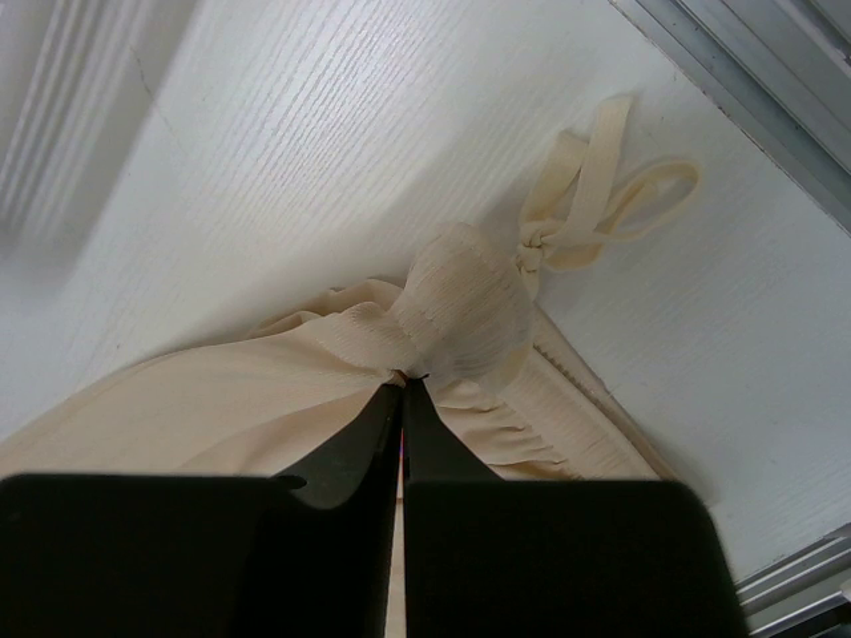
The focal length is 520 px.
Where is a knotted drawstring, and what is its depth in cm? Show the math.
Pixel: (560, 245)
Edges: (553, 148), (623, 243)
Apparent size = √((623 − 553)² + (243 − 148)²) = 118 px
True size ≈ 5.3 cm
Distance = focal length × true size ÷ apparent size = 520 × 5.3 ÷ 118 = 23.4 cm
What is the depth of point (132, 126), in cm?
24.2
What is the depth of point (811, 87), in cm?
21.4
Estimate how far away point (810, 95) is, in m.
0.215
